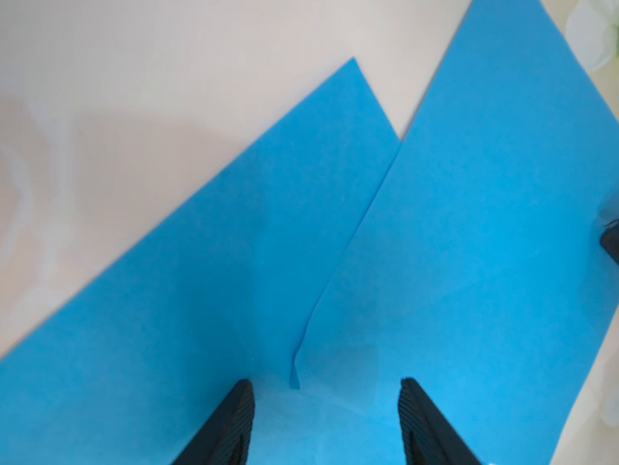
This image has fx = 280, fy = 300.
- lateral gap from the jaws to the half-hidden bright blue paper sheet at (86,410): left: 2.7 in
